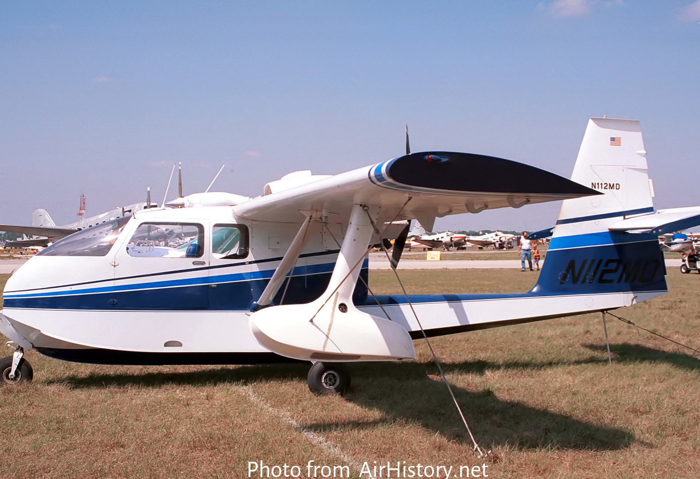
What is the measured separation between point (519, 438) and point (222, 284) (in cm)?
369

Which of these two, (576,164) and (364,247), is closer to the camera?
(364,247)

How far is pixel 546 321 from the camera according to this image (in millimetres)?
11622

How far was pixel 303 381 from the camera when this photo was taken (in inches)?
275

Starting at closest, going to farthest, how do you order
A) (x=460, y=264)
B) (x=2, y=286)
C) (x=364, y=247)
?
1. (x=364, y=247)
2. (x=2, y=286)
3. (x=460, y=264)

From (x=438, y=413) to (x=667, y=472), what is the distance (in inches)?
84.0

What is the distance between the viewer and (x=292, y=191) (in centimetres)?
547

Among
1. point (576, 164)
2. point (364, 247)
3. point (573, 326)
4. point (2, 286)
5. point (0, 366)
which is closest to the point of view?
point (364, 247)

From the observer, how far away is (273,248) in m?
6.84

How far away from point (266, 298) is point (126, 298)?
156 centimetres

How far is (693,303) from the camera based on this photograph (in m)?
13.8

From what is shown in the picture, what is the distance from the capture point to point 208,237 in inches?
263

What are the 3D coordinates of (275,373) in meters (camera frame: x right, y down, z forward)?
(-0.99, 1.79, 7.42)

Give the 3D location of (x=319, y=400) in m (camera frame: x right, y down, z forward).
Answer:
(-0.33, 1.76, 6.09)

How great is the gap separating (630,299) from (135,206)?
45.5ft

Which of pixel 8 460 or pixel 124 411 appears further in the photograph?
pixel 124 411

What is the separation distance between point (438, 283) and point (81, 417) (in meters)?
15.9

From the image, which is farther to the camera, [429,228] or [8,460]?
[429,228]

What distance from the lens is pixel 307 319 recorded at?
16.2ft

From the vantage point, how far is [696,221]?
6.54 metres

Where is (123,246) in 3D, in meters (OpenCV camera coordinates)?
(-2.60, 0.09, 6.49)

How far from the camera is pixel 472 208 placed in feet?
17.7

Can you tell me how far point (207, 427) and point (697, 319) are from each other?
34.2 ft
